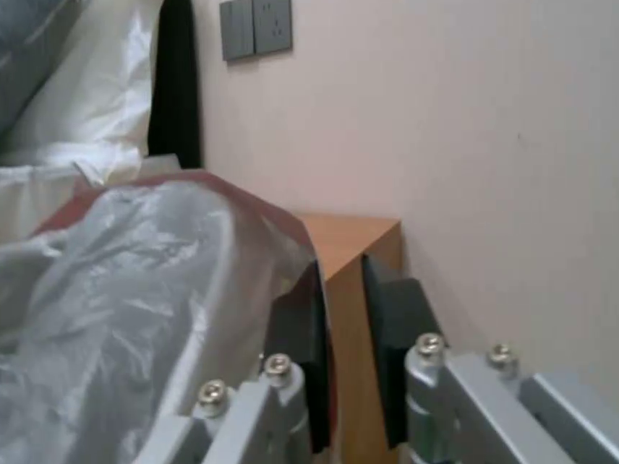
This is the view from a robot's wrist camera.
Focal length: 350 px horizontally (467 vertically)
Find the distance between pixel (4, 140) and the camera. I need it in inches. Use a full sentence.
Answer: The depth of pixel (4, 140) is 25 inches.
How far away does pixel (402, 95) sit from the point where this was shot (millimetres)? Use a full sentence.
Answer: From the lens, pixel (402, 95) is about 583 millimetres away.
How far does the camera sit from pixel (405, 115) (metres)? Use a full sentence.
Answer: Measured from the camera, pixel (405, 115) is 0.59 metres away.
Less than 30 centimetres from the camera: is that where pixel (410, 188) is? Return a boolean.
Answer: False
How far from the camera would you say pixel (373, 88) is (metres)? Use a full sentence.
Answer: From the viewpoint of this photo, pixel (373, 88) is 0.61 metres away.
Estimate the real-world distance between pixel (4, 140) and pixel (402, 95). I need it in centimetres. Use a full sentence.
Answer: Measured in 3D, the distance from pixel (4, 140) to pixel (402, 95) is 70 centimetres.
